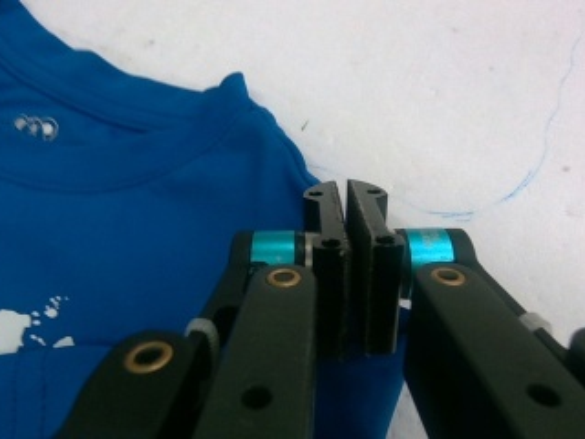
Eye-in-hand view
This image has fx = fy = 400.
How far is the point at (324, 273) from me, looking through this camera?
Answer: Roughly 3.1 in.
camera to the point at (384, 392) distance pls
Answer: Roughly 3.4 in.
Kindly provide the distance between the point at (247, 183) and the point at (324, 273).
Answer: Roughly 1.9 in.
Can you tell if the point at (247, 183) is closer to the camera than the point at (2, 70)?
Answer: Yes.
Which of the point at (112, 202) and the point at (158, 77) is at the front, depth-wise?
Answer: The point at (112, 202).
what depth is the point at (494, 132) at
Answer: Roughly 5.2 in.
